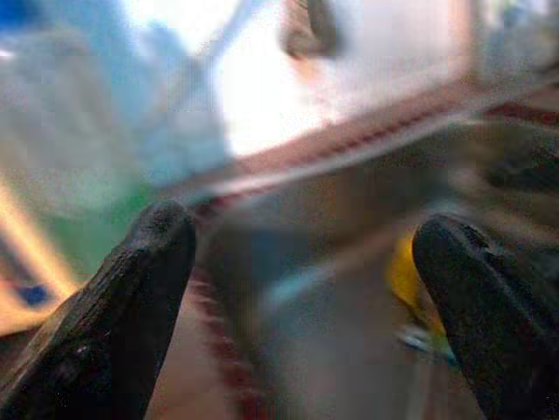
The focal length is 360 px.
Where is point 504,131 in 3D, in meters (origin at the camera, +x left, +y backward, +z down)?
(-0.274, -0.425, -0.095)

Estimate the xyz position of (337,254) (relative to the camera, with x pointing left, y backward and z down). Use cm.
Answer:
(-7.2, -43.5, 5.6)

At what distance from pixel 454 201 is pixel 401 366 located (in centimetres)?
24.5

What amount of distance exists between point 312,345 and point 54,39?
0.336 m

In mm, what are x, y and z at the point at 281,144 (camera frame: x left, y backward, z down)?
(-3, -448, -83)

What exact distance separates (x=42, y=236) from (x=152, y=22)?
240mm

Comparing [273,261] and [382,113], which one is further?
[382,113]

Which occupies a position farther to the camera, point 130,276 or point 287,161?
point 287,161

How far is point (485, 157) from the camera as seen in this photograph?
0.448 meters

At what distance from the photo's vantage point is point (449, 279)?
8.6cm

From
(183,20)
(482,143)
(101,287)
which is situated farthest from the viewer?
(482,143)

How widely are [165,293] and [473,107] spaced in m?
0.467

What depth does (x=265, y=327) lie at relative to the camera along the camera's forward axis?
37.7 centimetres

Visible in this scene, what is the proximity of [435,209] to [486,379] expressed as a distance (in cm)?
44.3

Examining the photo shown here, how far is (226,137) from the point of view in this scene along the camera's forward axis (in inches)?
16.71

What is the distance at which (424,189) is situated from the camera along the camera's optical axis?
46.7 cm

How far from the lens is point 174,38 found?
0.356 meters

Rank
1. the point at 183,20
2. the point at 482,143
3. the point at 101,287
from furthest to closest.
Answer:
the point at 482,143 → the point at 183,20 → the point at 101,287

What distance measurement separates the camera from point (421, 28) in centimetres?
48.8

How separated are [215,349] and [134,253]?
0.160 m

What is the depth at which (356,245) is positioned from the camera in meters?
0.445

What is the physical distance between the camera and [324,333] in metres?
0.383

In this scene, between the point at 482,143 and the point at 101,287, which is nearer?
the point at 101,287
